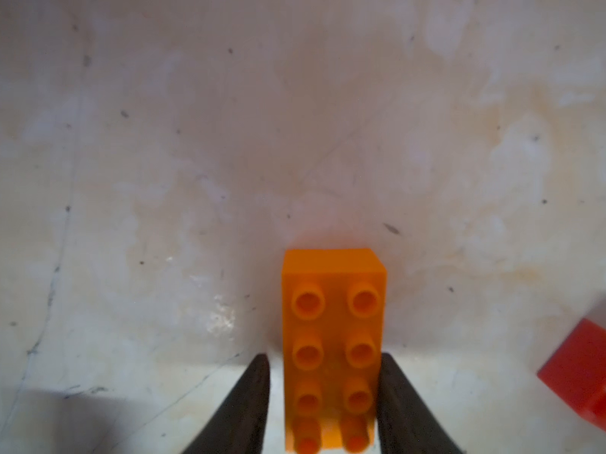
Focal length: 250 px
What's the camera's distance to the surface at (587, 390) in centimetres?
9.0 centimetres
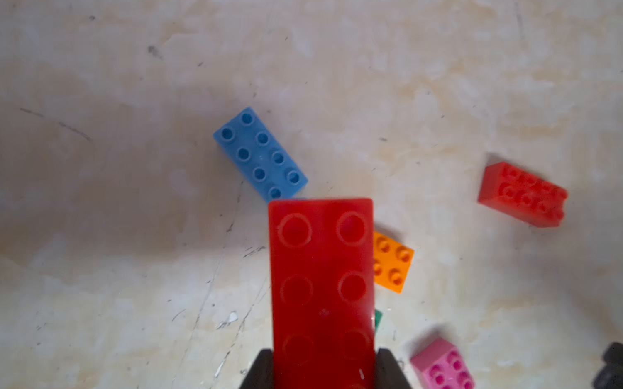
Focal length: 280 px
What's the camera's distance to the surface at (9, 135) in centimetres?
18.9 centimetres
